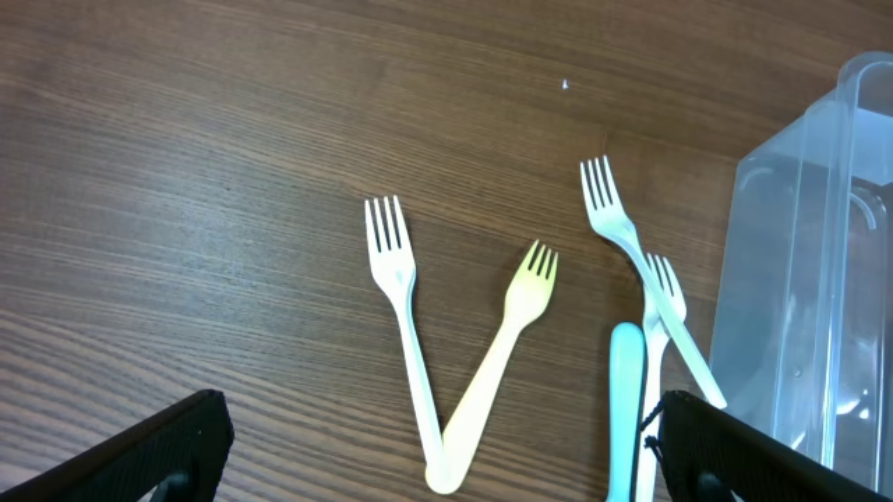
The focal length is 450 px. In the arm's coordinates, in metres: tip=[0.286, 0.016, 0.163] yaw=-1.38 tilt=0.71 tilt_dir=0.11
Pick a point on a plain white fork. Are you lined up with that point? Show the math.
Plain white fork: pixel (392, 260)
Spot straight below the gripper: (424, 386)
Gap right in the picture ≈ -0.021 m
Gap up in the picture ≈ 0.073 m
Picture right, in the arm's axes = (cos(yaw), sin(yaw)) = (cos(-1.38), sin(-1.38)) = (0.190, -0.982)
Picture up, in the arm's axes = (-sin(yaw), cos(yaw)) = (0.982, 0.190)
Move = gap right × picture right + gap up × picture up = -0.021 × (0.190, -0.982) + 0.073 × (0.982, 0.190) = (0.068, 0.034) m
Target = tip + move = (0.286, 0.016) + (0.068, 0.034) = (0.354, 0.050) m
Length of the move = √(0.068² + 0.034²) = 0.076 m
Lined up (within 0.02 m)? 0.076 ≥ 0.02, so no
